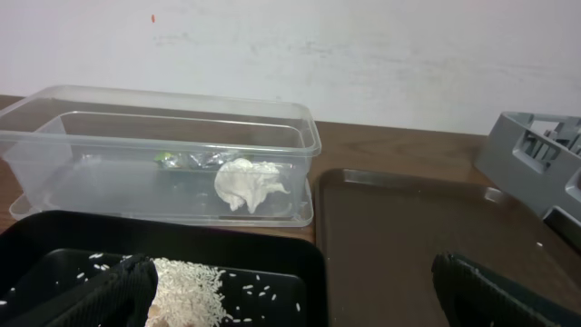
### I need the distance between the fingertips and the black tray located at 49,243. No need to be exact. Say it as you would aloud.
thirty centimetres

